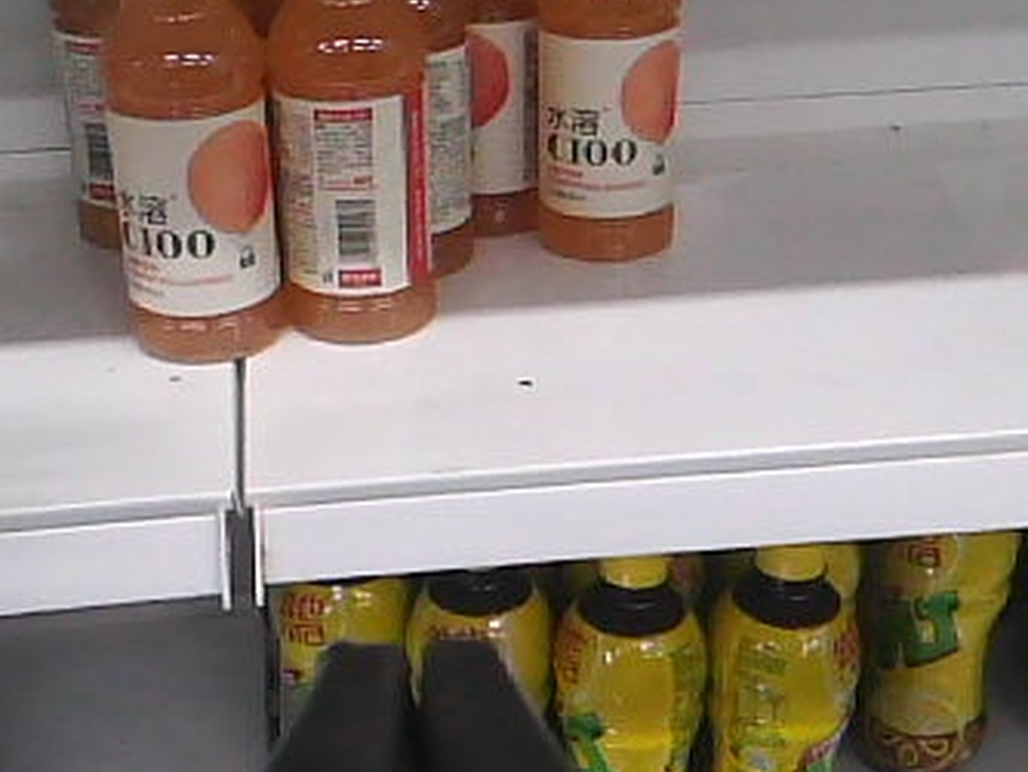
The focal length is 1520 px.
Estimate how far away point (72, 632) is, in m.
0.943
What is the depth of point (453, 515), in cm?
53.4
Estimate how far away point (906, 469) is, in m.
0.542
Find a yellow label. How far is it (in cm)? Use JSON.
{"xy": [780, 681], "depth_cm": 66.4}
